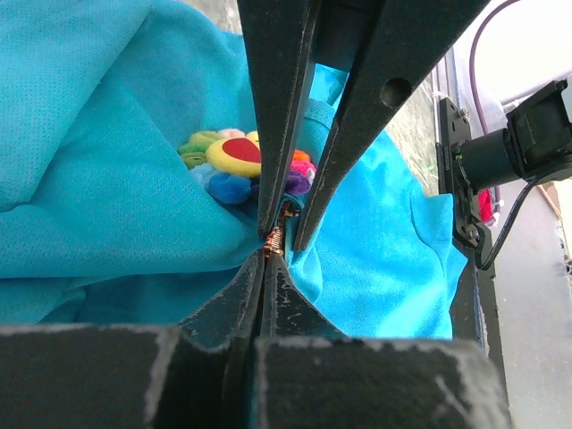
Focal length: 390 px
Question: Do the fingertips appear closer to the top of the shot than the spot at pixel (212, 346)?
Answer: yes

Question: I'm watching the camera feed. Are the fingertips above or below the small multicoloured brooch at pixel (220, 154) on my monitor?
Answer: below

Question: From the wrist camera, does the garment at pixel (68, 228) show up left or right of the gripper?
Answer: left

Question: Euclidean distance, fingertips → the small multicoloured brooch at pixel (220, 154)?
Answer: roughly 5.8 centimetres

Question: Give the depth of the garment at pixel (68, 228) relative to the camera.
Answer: roughly 13.7 centimetres

